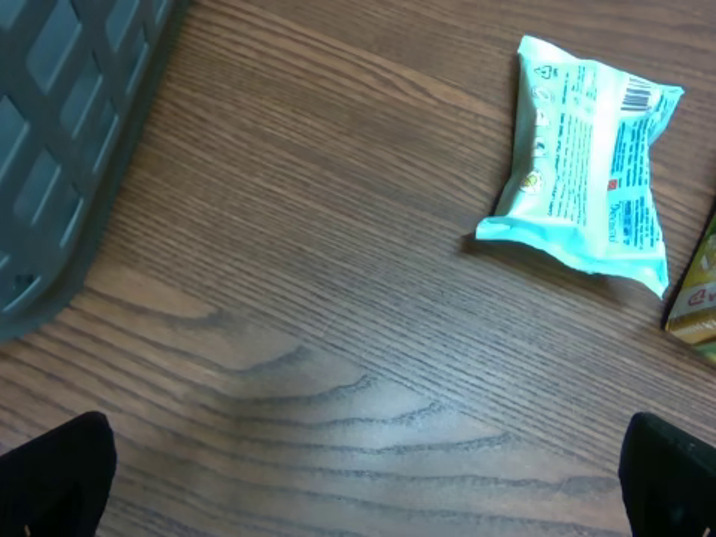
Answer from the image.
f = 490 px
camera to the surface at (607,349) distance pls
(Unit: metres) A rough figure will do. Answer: About 0.22 m
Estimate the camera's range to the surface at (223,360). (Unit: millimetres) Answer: About 203 mm
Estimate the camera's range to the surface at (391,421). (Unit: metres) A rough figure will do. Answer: About 0.20 m
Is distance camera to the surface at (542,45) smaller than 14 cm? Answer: No
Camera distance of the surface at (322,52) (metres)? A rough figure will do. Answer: About 0.26 m
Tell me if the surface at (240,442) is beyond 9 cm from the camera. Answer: Yes
